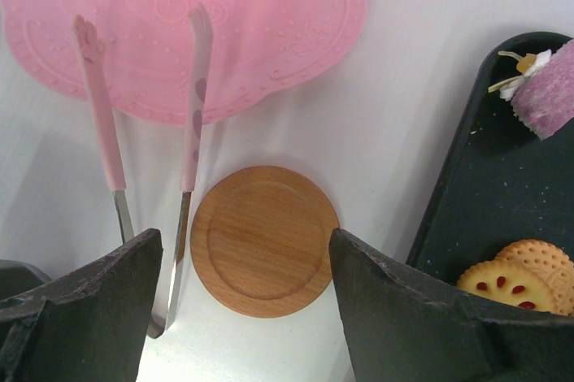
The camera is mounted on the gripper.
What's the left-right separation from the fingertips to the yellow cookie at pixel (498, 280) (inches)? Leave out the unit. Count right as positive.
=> +5.6
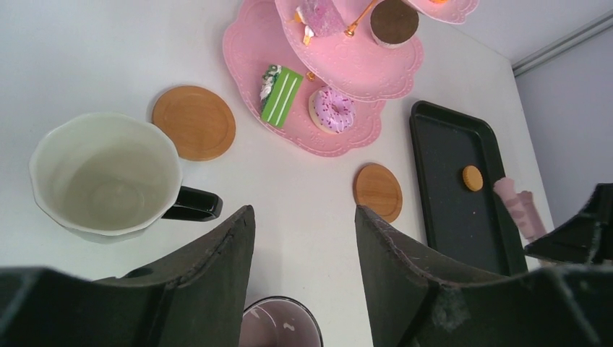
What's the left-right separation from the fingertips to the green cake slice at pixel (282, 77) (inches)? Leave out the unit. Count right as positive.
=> -1.1
